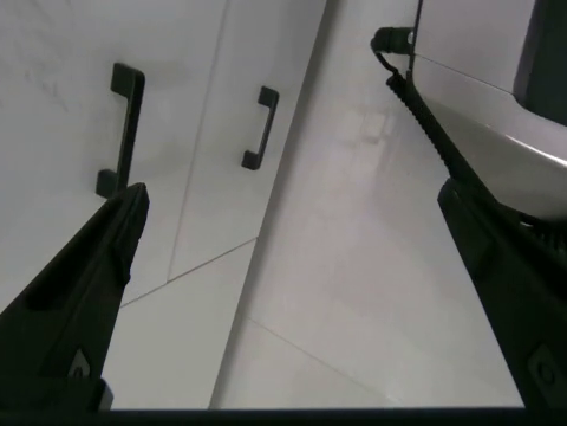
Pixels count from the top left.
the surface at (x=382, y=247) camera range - 64 cm
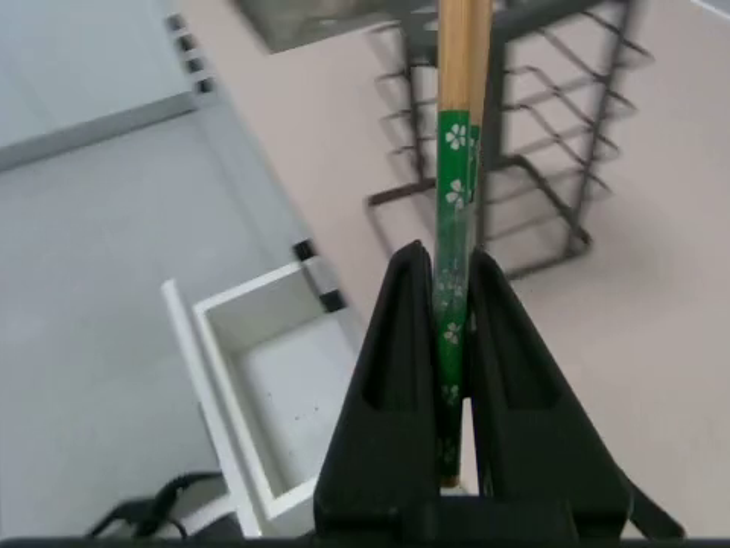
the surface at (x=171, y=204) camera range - 155 cm
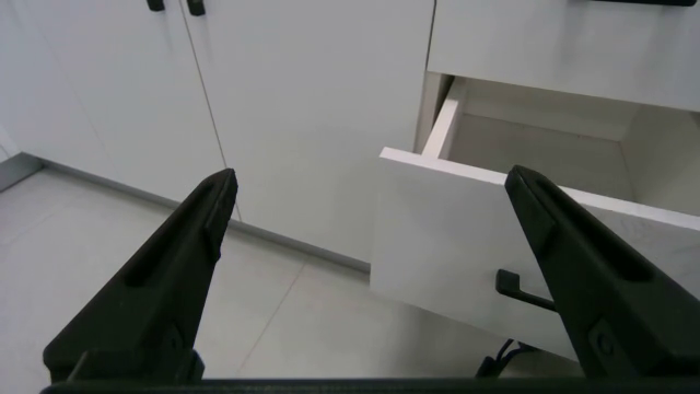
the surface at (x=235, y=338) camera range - 74 cm
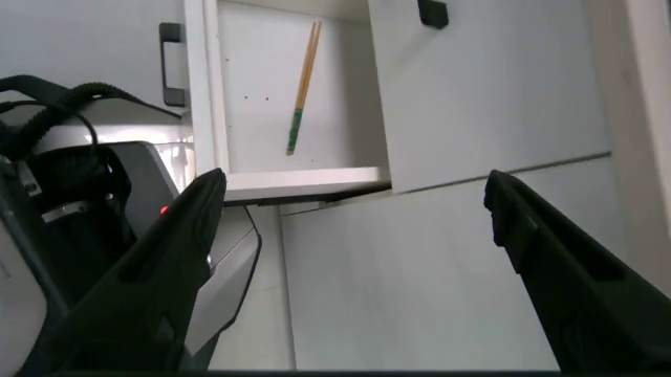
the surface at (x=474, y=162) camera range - 28 cm
